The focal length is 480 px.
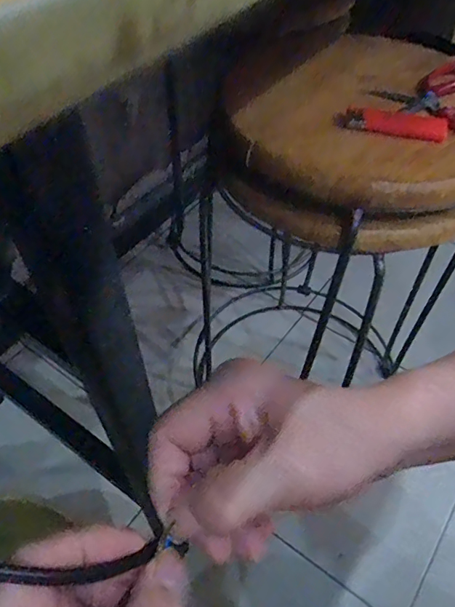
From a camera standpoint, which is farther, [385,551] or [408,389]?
[385,551]

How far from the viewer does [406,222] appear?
1.313 feet

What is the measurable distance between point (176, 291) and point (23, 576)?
86.0cm

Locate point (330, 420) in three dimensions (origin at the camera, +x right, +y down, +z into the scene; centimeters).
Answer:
(4.5, 5.1, 20.7)

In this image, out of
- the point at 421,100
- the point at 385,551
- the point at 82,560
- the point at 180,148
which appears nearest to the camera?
the point at 82,560

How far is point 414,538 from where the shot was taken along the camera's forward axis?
0.66m

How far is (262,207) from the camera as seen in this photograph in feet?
1.44

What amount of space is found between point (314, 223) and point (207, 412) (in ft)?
0.81

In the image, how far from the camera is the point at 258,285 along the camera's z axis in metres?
1.02

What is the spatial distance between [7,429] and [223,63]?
2.228 ft

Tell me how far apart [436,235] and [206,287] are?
335 millimetres

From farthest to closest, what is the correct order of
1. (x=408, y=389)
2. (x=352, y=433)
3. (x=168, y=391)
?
(x=168, y=391) > (x=408, y=389) > (x=352, y=433)

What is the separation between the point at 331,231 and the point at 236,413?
9.71 inches

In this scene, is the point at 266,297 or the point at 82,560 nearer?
the point at 82,560

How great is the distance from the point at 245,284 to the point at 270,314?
0.10 meters

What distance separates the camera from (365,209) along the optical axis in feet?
1.28

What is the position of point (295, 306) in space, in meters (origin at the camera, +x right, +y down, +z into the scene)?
(0.137, 0.005, 0.957)

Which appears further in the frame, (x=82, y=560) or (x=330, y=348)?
(x=330, y=348)

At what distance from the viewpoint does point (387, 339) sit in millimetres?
841

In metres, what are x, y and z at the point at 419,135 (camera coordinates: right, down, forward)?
(0.162, -0.141, 0.405)

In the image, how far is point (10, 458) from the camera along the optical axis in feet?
2.46

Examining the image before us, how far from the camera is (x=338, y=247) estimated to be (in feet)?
1.39

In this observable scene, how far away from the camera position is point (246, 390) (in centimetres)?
21.3
